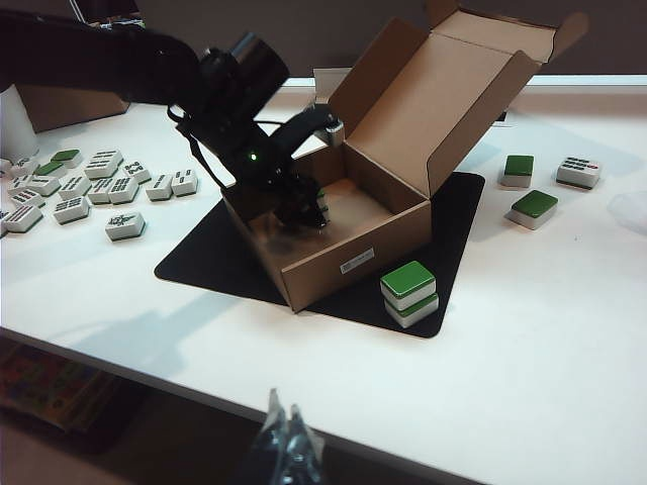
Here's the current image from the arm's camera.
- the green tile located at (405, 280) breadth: 43 mm
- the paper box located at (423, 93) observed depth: 592 mm
